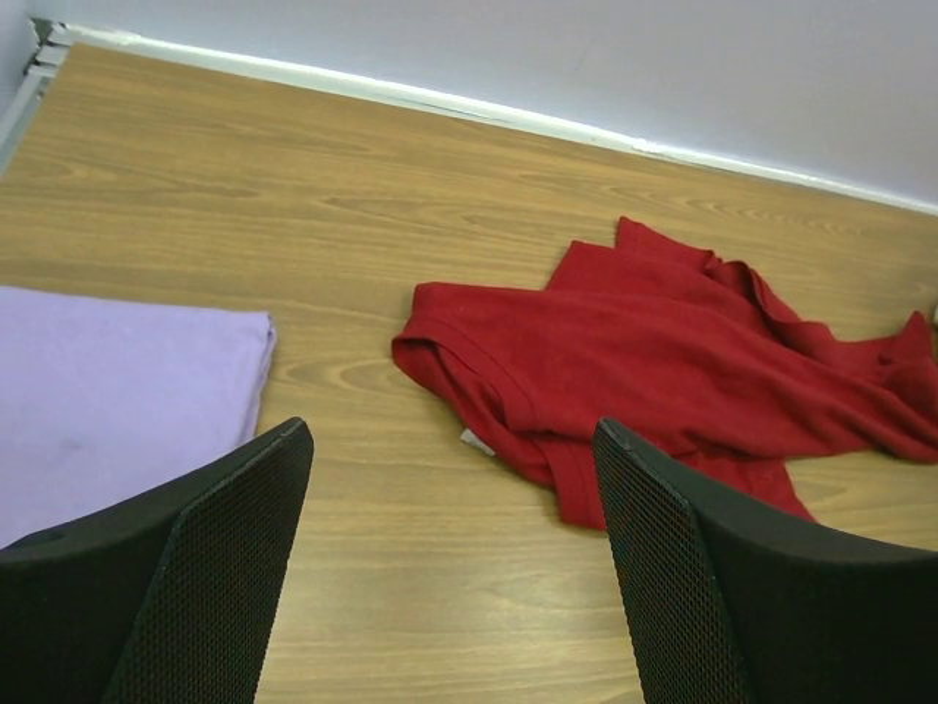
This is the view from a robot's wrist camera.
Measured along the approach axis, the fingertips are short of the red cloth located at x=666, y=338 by 21.0cm.
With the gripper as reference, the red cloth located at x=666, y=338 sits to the right.
